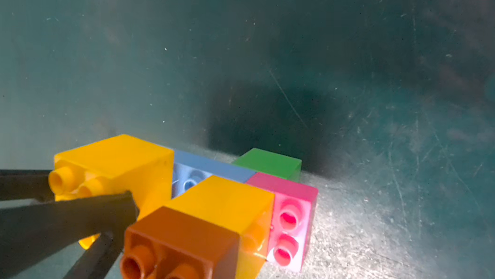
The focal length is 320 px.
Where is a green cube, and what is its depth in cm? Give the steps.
Location: (269, 163)
Edge pixels: (242, 156), (300, 171)
Apparent size = sqrt((300 - 242)^2 + (171 - 156)^2) = 60 px
Actual size ≈ 3.0 cm
Depth = focal length * actual size / apparent size = 320 * 3.0 / 60 = 16.0 cm
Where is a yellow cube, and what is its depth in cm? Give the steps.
Location: (119, 165)
Edge pixels: (54, 160), (171, 184)
Apparent size = sqrt((171 - 54)^2 + (184 - 160)^2) = 119 px
Actual size ≈ 4.7 cm
Depth = focal length * actual size / apparent size = 320 * 4.7 / 119 = 12.6 cm
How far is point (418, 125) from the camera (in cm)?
15.9
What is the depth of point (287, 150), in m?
0.18
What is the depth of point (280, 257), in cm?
12.4
